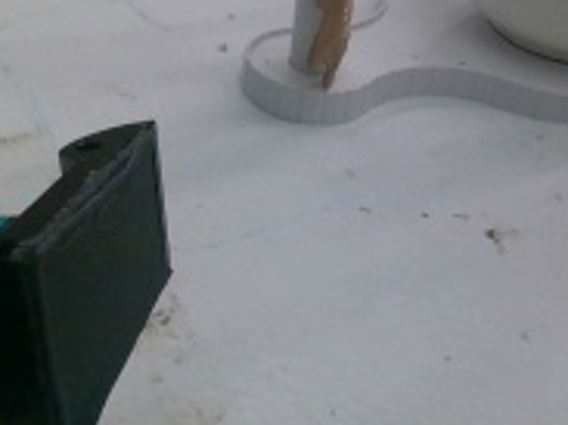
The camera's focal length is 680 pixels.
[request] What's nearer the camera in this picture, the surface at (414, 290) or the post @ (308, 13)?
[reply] surface at (414, 290)
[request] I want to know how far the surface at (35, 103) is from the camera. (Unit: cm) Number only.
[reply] 27.1
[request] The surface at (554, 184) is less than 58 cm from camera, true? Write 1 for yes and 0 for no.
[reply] 1
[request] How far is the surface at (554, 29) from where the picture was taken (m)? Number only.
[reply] 0.290
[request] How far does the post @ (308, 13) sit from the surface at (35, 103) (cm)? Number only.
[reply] 11.3
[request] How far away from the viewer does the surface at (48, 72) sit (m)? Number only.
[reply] 0.289
